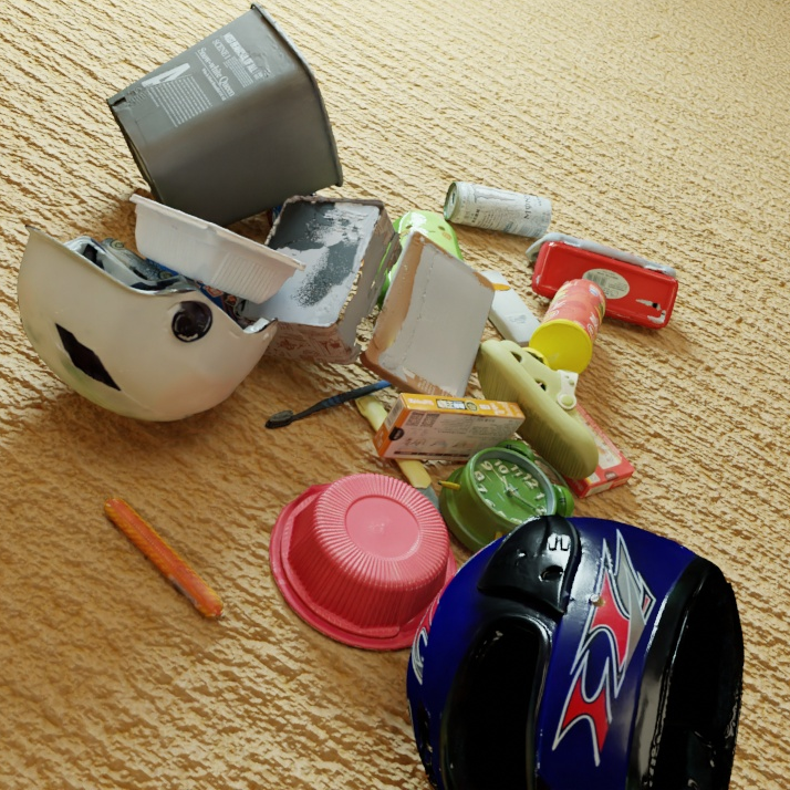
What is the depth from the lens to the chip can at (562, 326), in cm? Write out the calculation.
Edge pixels: (596, 284), (550, 367)
True size parallel to the image plane: about 11.7 cm
Size in pixels = sqrt((596 - 550)^2 + (367 - 284)^2) = 95 px
Focal length: about 1020 px
Distance from the camera = focal length * true size / size in pixels = 1020 * 11.7 / 95 = 125.6 cm
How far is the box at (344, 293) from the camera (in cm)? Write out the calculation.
Edge pixels: (265, 243), (489, 308)
True size parallel to the image plane: about 25.6 cm
Size in pixels = sqrt((489 - 265)^2 + (308 - 243)^2) = 233 px
Distance from the camera = focal length * true size / size in pixels = 1020 * 25.6 / 233 = 112.1 cm
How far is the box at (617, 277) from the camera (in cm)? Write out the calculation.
Edge pixels: (527, 253), (676, 298)
True size parallel to the image plane: about 21.5 cm
Size in pixels = sqrt((676 - 527)^2 + (298 - 253)^2) = 156 px
Distance from the camera = focal length * true size / size in pixels = 1020 * 21.5 / 156 = 140.6 cm
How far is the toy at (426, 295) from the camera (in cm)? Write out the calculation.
Edge pixels: (456, 254), (399, 387)
True size parallel to the image plane: about 18.0 cm
Size in pixels = sqrt((456 - 399)^2 + (387 - 254)^2) = 145 px
Distance from the camera = focal length * true size / size in pixels = 1020 * 18.0 / 145 = 126.6 cm
